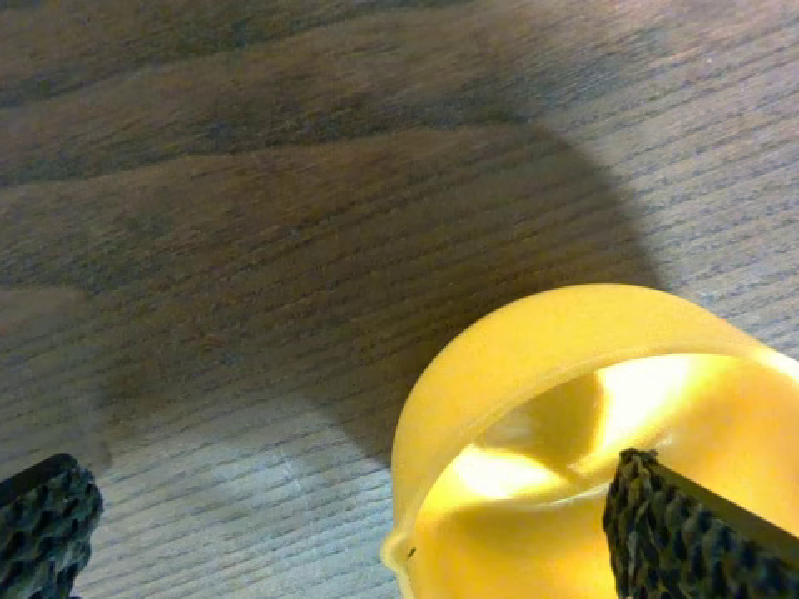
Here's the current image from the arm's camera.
fingers to the yellow scoop at (620, 423) forward along the approach axis: 1.0 cm.
the yellow scoop at (620, 423) height off gripper centerline, wrist view: Up: 0.7 cm.
sideways offset of the yellow scoop at (620, 423) from fingertips: Right: 5.0 cm.
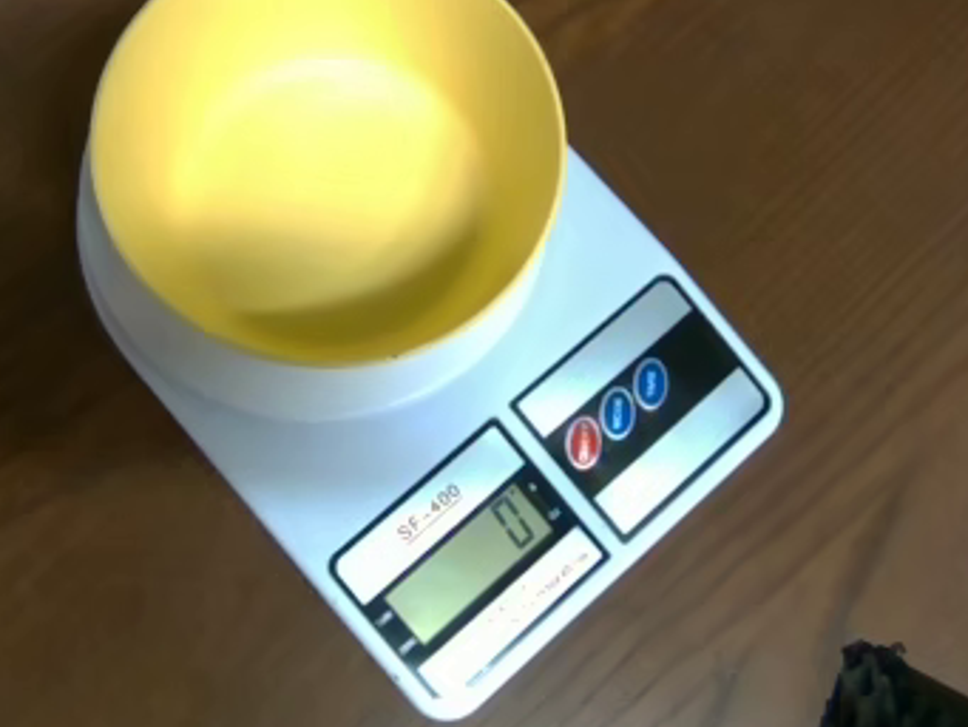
fingers to the white scale at (554, 509) forward along the approach axis: 16.5 cm.
the pale yellow-green bowl at (325, 129) height off gripper centerline, wrist view: Up: 2.0 cm.
sideways offset of the white scale at (554, 509) from fingertips: Right: 4.9 cm.
